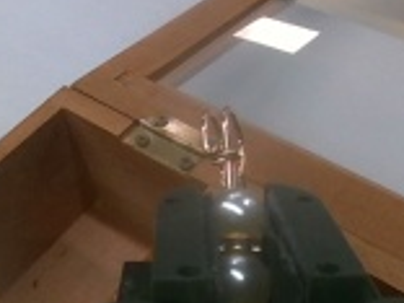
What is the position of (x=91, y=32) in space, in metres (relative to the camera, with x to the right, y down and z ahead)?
(-0.054, -0.057, 0.277)

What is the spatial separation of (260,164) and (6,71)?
0.532ft

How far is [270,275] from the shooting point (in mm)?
87

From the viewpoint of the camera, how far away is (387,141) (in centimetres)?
21.4

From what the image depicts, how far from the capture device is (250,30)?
21.1 centimetres

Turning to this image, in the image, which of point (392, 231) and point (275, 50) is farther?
point (275, 50)

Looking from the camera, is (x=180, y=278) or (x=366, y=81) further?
(x=366, y=81)

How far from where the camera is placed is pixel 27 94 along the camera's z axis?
0.253 metres

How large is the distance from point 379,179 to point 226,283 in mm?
130

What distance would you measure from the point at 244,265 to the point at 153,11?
0.214 m

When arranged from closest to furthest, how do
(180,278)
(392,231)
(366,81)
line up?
(180,278)
(392,231)
(366,81)

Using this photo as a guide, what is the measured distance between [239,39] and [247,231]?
0.420 feet

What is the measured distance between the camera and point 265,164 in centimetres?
15.1

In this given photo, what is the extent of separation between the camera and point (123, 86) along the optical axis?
177mm

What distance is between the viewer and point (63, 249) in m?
0.194

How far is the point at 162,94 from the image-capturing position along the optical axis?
17.4cm

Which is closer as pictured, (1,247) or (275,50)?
(1,247)

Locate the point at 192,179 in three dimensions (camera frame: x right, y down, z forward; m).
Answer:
(-0.002, 0.008, 0.148)

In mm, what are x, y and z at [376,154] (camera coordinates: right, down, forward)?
(64, 1, 210)

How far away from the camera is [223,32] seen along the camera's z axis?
206mm

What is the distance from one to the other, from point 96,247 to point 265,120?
84mm

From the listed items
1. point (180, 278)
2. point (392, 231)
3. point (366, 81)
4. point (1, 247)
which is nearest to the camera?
point (180, 278)

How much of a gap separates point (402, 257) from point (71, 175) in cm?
10.8
